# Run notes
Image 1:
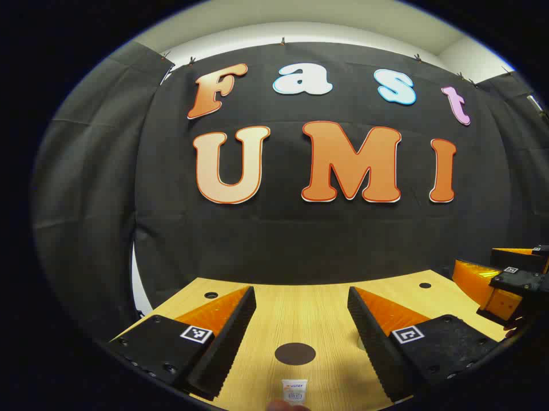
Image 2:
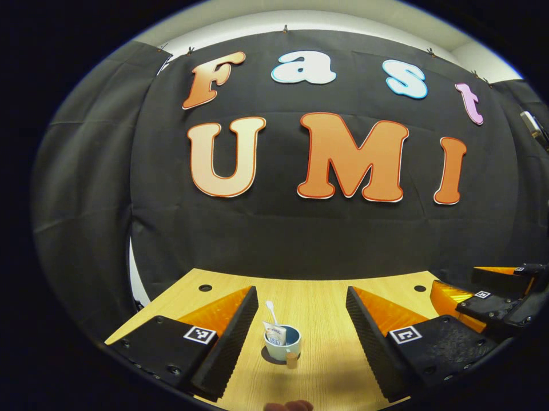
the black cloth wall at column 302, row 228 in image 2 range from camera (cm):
66.7
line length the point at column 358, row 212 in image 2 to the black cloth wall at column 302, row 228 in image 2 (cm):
21.6
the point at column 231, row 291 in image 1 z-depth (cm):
68.8
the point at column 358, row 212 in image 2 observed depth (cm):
61.0
